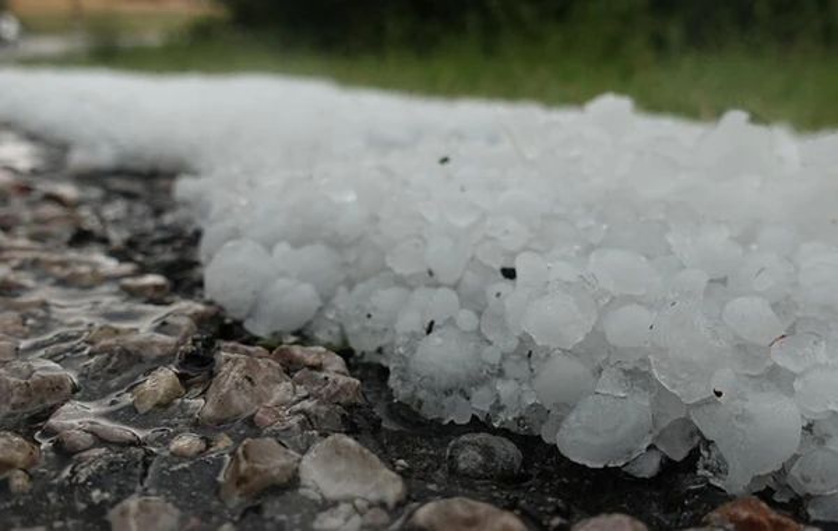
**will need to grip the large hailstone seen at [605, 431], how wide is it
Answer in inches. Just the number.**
0.6

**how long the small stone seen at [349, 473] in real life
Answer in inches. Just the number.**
0.6

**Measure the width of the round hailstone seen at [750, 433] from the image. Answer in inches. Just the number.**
0.5

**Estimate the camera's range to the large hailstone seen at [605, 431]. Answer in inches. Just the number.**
7.0

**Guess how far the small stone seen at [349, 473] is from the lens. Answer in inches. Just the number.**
6.6

